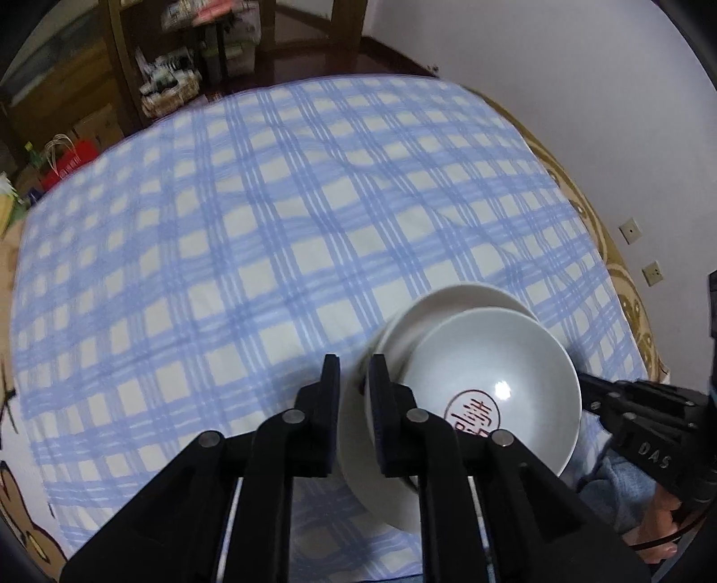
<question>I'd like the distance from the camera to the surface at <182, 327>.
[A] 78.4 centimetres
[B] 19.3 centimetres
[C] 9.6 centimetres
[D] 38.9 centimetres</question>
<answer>B</answer>
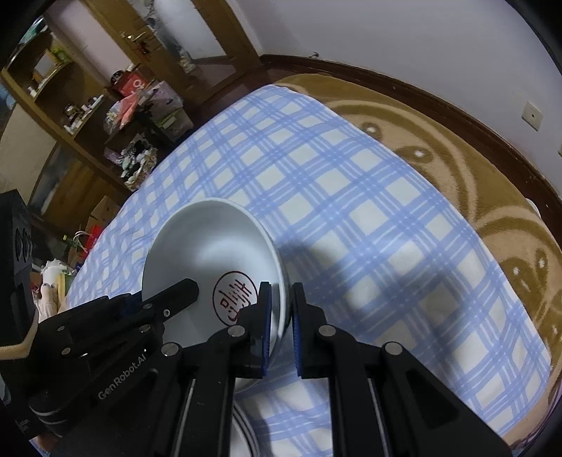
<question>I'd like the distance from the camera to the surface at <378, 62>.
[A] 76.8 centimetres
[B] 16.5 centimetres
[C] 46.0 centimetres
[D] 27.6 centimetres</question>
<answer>A</answer>
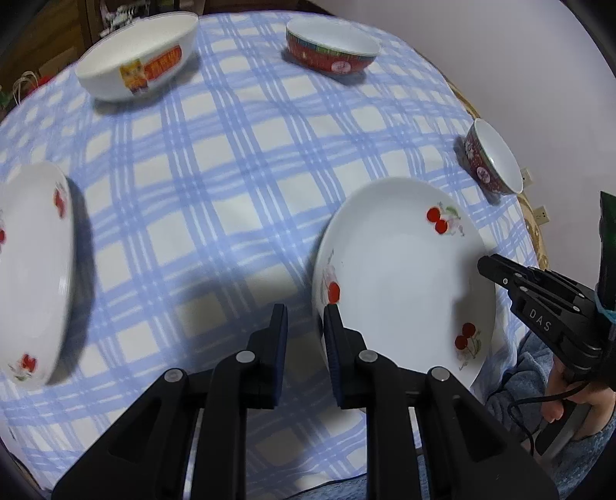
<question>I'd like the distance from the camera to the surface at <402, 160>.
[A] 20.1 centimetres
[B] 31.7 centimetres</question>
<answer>A</answer>
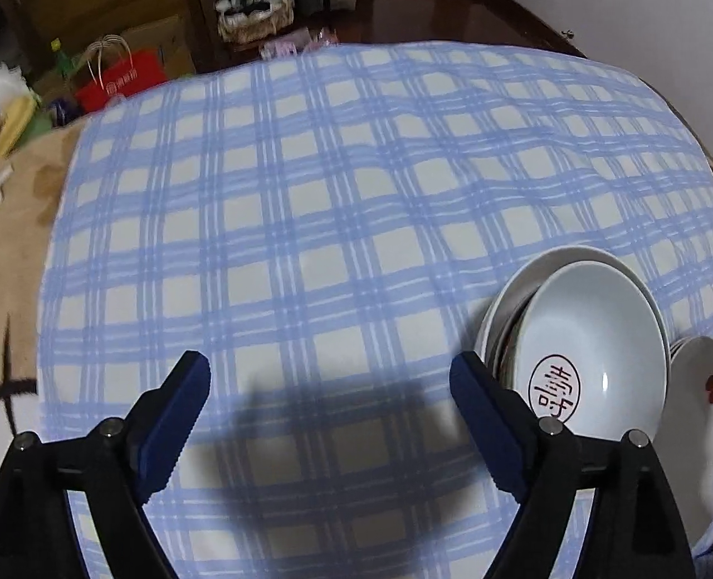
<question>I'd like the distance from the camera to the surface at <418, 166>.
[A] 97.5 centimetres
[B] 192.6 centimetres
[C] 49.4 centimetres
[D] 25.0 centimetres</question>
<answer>D</answer>
